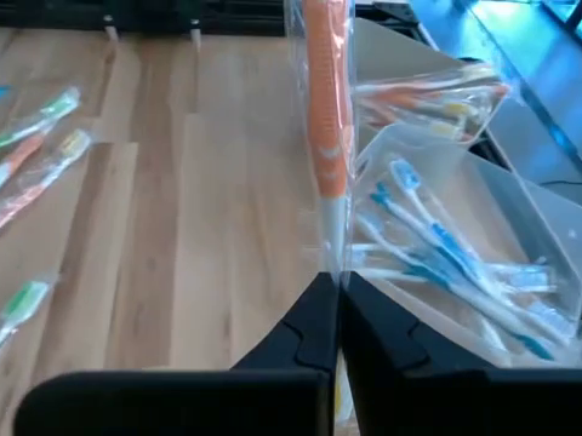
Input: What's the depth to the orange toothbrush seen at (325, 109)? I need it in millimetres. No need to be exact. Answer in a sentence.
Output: The orange toothbrush seen at (325, 109) has a depth from the camera of 102 millimeters.
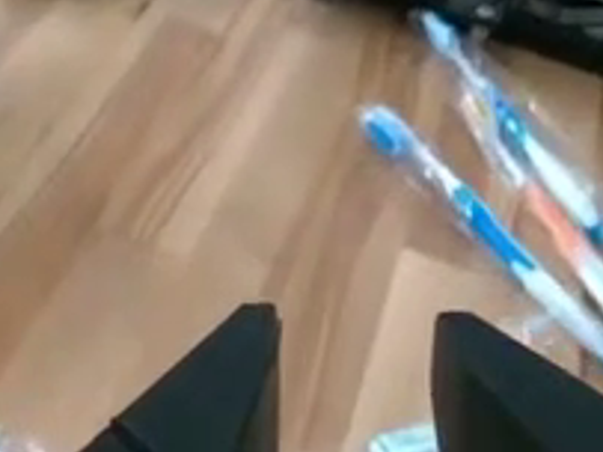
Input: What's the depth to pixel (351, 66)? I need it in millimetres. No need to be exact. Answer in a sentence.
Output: Pixel (351, 66) has a depth from the camera of 553 millimeters.
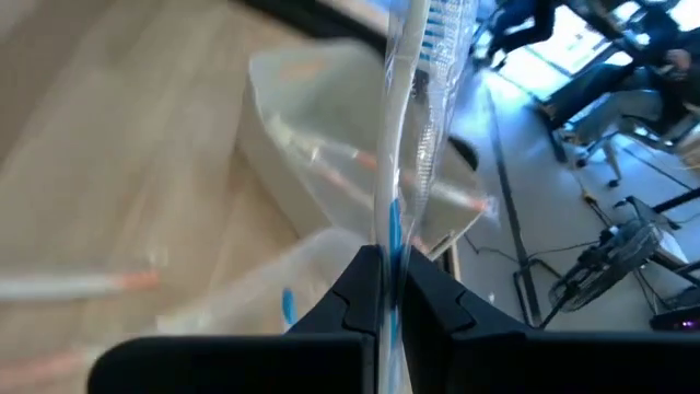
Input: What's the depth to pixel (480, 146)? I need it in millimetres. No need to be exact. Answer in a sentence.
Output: Pixel (480, 146) has a depth from the camera of 2283 millimeters.
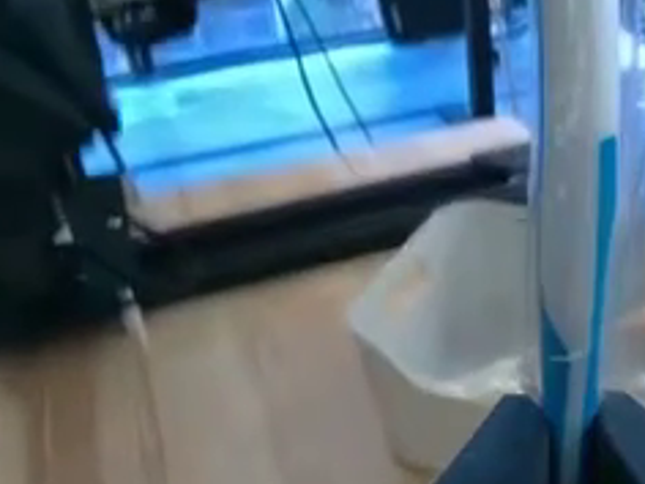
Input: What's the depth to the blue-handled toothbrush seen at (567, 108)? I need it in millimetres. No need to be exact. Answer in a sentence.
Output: The blue-handled toothbrush seen at (567, 108) has a depth from the camera of 83 millimeters.
